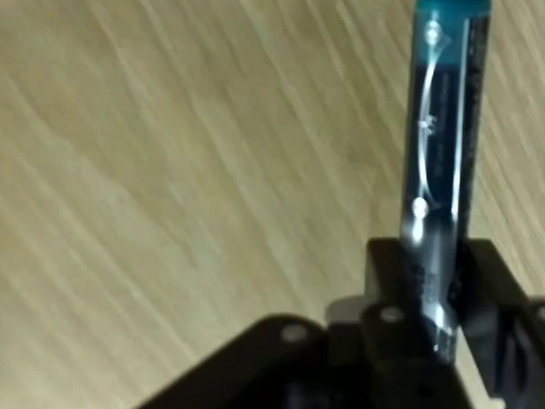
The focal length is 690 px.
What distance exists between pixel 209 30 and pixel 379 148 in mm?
54

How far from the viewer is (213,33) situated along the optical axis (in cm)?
17.4

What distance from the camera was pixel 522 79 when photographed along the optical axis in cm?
17.1

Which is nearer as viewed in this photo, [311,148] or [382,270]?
[382,270]

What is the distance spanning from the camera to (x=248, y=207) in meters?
0.194

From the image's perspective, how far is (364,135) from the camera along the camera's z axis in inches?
7.16

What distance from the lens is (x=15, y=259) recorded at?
209 millimetres

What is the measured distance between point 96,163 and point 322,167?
6.3cm

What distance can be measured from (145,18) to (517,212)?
11.1 cm

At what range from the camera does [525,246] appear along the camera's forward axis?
0.191 metres

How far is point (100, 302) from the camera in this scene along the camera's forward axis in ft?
0.698

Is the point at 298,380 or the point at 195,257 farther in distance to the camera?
the point at 195,257

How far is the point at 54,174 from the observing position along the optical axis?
196 mm

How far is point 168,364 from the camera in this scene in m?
0.221

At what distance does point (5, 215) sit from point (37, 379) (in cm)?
6.0

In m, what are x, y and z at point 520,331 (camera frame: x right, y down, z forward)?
(0.044, 0.023, 0.121)

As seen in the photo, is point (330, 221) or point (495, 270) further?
point (330, 221)

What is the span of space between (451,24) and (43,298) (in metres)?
0.147

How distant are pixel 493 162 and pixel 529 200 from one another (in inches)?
0.61

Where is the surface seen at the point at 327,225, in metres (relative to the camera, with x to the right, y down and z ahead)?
(0.016, 0.006, 0.195)

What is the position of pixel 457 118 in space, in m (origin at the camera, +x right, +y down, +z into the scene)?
(0.038, -0.018, 0.141)

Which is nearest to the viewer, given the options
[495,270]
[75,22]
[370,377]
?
[370,377]

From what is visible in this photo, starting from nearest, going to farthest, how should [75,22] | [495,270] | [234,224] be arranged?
[495,270]
[75,22]
[234,224]
